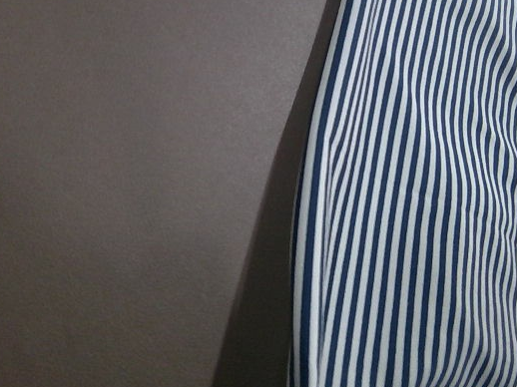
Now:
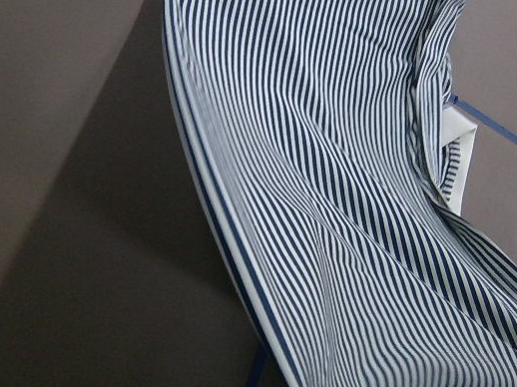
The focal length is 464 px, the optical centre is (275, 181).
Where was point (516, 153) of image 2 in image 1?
out of view
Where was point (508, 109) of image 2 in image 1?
out of view
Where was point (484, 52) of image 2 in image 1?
out of view
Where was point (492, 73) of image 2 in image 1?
out of view
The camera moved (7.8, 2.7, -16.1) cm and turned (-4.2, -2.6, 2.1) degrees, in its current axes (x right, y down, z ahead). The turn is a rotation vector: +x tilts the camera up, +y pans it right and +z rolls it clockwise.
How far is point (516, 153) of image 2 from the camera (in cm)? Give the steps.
Same point in image 1: out of view, so can't triangulate
Estimated depth ≈ 51.1 cm
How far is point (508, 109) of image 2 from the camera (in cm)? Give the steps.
Same point in image 1: out of view, so can't triangulate
Estimated depth ≈ 51.2 cm
